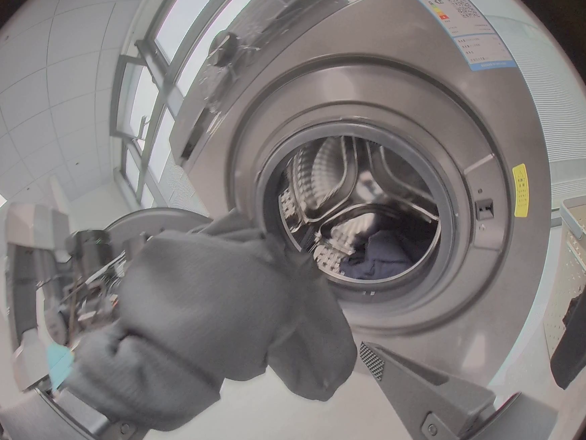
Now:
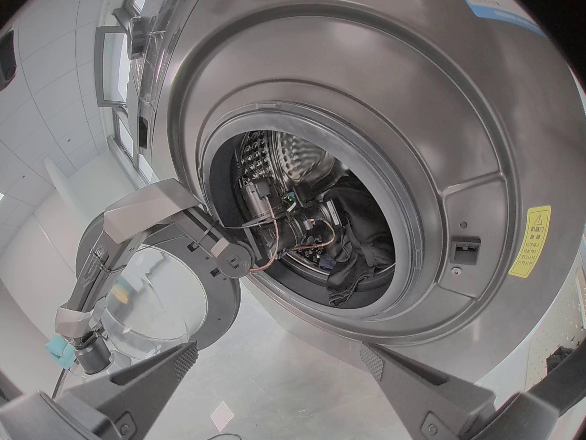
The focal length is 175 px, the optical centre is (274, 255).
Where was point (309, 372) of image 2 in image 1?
[338, 397]
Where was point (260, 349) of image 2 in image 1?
[278, 381]
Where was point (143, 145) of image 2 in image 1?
[185, 156]
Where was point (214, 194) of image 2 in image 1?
[264, 200]
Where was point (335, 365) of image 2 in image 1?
[366, 384]
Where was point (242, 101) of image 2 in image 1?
[324, 113]
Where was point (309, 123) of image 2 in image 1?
[382, 131]
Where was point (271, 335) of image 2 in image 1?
hidden
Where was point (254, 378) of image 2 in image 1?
[275, 412]
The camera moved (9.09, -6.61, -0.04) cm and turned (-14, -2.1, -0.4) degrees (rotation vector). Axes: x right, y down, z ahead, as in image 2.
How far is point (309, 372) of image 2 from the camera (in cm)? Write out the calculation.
In image 1: (338, 397)
Lens distortion: too large to triangulate
Estimated depth ≈ 49.0 cm
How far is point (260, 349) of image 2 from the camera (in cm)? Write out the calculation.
In image 1: (278, 381)
Lens distortion: too large to triangulate
Estimated depth ≈ 65.2 cm
